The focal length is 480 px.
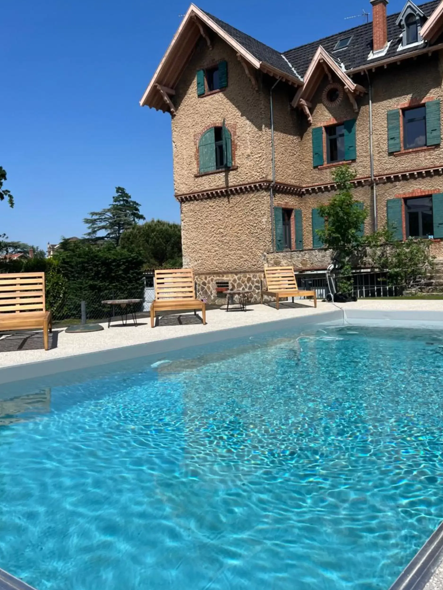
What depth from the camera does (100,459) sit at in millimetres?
4005

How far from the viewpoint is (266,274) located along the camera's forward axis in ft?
46.2

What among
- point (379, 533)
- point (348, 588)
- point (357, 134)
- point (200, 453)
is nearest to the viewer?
point (348, 588)

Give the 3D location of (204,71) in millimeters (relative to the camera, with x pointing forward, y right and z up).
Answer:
(20301, -751, 9681)

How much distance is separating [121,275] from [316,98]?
11792mm

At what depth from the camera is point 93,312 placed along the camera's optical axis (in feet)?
46.8

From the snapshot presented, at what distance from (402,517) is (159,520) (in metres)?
1.48

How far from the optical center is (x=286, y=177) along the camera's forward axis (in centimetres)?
1969

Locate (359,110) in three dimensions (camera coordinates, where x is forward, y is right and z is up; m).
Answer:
(19.05, 5.58, 7.48)

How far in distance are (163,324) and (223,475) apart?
7.27 meters

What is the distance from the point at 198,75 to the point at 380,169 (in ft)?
28.9

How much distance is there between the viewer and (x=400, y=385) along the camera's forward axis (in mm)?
5877

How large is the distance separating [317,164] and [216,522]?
752 inches

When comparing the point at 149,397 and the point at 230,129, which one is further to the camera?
the point at 230,129

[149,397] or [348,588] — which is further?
[149,397]

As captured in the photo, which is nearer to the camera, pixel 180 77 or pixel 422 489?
pixel 422 489

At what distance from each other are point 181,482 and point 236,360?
416cm

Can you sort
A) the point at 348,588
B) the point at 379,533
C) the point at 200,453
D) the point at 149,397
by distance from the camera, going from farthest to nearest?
1. the point at 149,397
2. the point at 200,453
3. the point at 379,533
4. the point at 348,588

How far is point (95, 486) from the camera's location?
353 cm

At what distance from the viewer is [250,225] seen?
63.7ft

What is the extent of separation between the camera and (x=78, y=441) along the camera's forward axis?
4438 mm

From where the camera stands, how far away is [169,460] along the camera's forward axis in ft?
12.9

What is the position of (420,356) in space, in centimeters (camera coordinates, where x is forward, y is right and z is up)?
(745, 308, -95)
